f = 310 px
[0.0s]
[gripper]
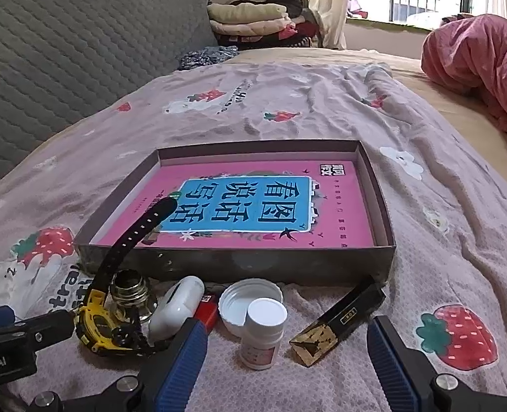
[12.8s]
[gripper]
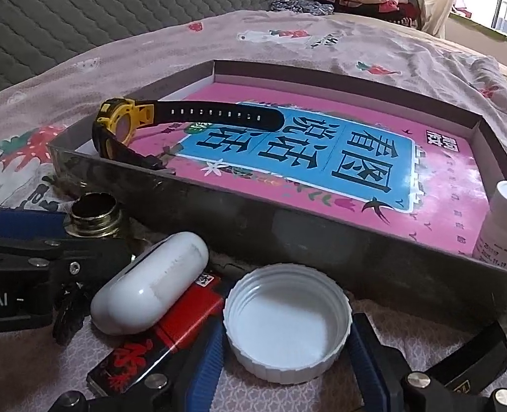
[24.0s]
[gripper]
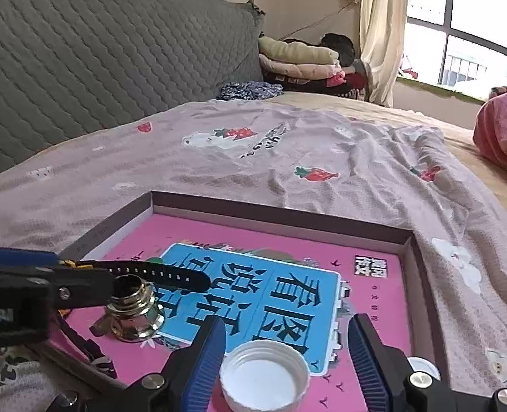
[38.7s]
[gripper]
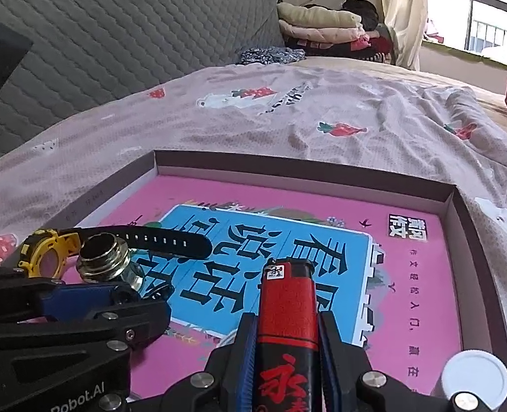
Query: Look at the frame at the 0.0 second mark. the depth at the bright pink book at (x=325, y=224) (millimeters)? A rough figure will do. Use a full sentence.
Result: The distance from the camera to the bright pink book at (x=325, y=224) is 296 mm.
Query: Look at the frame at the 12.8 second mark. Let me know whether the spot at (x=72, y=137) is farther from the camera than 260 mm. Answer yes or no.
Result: No.
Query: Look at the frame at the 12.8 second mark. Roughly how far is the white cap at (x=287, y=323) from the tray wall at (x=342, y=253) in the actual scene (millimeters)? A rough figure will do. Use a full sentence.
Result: The actual distance between the white cap at (x=287, y=323) and the tray wall at (x=342, y=253) is close to 35 mm.
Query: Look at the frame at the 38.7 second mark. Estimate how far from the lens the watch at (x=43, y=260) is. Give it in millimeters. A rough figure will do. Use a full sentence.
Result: Looking through the camera, the watch at (x=43, y=260) is about 169 mm away.
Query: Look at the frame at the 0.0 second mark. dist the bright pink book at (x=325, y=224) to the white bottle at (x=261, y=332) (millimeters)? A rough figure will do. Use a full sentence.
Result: From the bright pink book at (x=325, y=224) to the white bottle at (x=261, y=332) it is 152 mm.
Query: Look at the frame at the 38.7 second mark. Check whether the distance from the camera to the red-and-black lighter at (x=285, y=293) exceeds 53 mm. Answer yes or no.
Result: Yes.
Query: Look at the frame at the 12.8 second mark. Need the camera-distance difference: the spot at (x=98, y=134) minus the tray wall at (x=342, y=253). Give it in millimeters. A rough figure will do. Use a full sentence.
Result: Subtracting the depth of the tray wall at (x=342, y=253) from that of the spot at (x=98, y=134) gives 68 mm.
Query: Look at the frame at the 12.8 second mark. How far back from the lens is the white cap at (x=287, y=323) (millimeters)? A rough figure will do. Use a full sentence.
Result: From the lens, the white cap at (x=287, y=323) is about 115 mm away.
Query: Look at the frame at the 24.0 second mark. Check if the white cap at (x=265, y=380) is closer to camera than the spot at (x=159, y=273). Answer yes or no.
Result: Yes.
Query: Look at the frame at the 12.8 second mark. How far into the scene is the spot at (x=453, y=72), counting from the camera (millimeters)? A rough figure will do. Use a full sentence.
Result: The photo places the spot at (x=453, y=72) at a depth of 517 mm.
